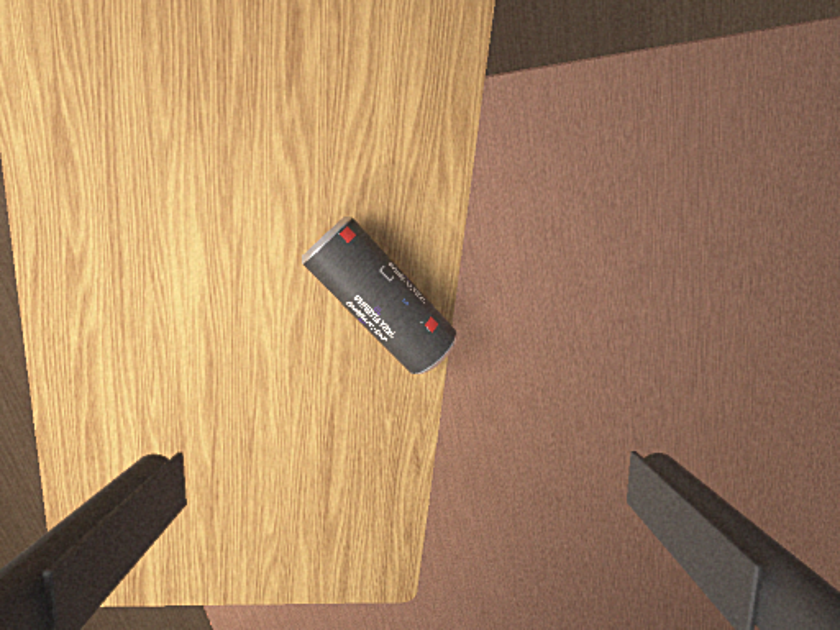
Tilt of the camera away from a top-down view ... 17°
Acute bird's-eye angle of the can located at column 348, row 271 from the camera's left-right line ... 49°
